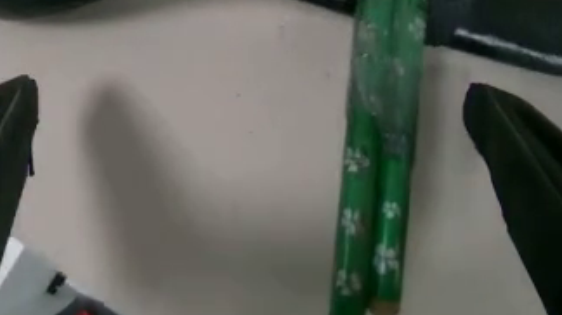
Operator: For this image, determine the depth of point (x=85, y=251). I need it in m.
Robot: It's 0.156 m away.
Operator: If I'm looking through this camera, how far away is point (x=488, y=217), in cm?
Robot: The camera is 16.0 cm from point (x=488, y=217).
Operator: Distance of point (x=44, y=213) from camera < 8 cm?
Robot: no
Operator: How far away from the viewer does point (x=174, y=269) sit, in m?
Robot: The camera is 0.157 m from point (x=174, y=269).
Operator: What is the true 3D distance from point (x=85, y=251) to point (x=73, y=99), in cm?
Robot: That's roughly 4.3 cm.
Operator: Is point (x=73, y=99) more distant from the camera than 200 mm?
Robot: no
